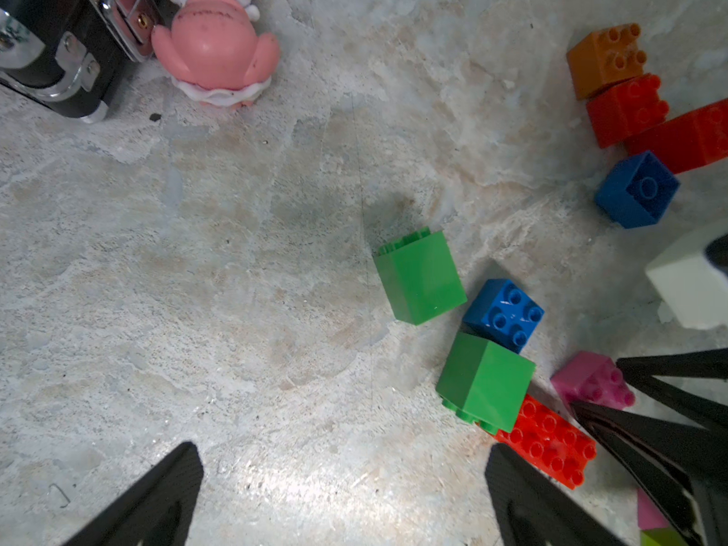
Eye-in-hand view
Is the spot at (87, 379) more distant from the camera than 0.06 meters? yep
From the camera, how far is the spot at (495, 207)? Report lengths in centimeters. 21 centimeters
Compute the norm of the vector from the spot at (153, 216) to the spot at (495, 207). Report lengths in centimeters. 21 centimeters
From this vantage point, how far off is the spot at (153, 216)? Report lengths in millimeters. 162 millimeters
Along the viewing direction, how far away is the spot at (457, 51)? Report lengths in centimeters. 21 centimeters
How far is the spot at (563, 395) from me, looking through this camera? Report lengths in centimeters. 21 centimeters
